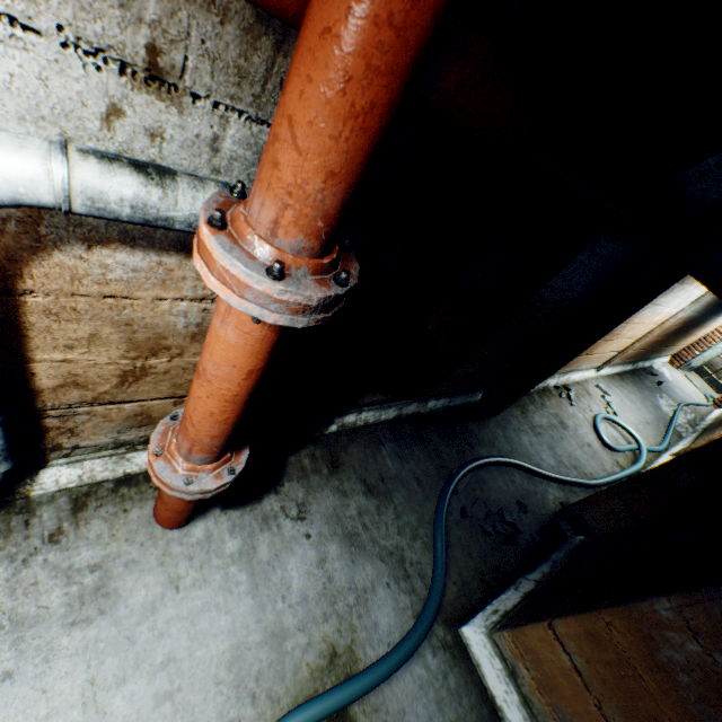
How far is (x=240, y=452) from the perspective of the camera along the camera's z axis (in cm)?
159

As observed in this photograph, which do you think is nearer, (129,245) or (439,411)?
(129,245)

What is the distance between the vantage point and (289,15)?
683 mm

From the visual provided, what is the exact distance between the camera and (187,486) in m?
1.40

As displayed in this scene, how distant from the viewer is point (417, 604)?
2.33 metres

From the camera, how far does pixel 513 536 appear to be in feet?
9.79

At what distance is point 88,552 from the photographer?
1.73 m

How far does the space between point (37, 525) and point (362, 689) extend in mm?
1774

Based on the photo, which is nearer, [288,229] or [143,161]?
[288,229]

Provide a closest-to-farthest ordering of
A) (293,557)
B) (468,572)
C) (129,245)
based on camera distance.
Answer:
(129,245)
(293,557)
(468,572)

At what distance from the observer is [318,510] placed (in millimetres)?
2408

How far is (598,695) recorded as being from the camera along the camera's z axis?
5.94ft

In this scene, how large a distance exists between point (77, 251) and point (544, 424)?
15.8 feet

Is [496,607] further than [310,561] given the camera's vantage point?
Yes

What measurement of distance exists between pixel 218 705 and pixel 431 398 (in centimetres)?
259

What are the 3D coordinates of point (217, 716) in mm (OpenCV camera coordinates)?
(-632, 1565, 1587)

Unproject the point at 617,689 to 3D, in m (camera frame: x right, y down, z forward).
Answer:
(1.24, 1.59, 1.74)

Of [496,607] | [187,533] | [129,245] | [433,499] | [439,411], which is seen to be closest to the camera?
[129,245]

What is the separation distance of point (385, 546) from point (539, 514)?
71.7 inches

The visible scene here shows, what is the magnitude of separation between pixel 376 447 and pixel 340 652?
1370mm

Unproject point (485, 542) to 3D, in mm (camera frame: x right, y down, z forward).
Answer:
(1007, 1463, 2916)

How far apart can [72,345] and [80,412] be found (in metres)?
0.44

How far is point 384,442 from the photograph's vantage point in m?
3.07
